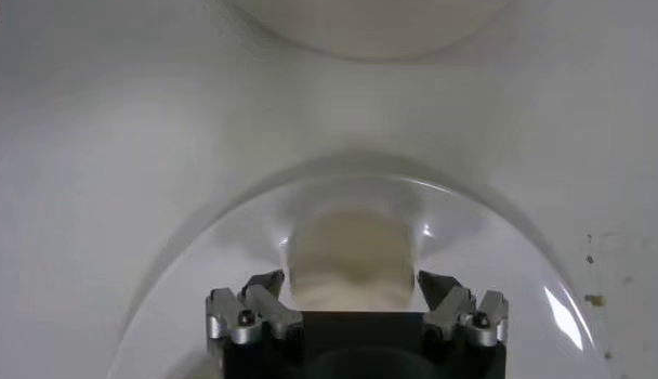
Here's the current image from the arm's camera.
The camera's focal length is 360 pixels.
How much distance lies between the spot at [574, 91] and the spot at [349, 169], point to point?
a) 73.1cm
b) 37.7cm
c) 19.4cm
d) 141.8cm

c) 19.4cm

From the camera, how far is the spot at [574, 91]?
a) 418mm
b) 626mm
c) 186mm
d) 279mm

d) 279mm

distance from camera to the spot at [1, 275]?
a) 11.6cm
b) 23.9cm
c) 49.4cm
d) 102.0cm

b) 23.9cm

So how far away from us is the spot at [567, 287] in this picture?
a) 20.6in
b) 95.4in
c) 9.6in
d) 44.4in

c) 9.6in

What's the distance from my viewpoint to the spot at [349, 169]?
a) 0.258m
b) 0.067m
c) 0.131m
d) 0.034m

a) 0.258m

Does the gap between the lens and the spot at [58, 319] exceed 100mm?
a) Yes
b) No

a) Yes

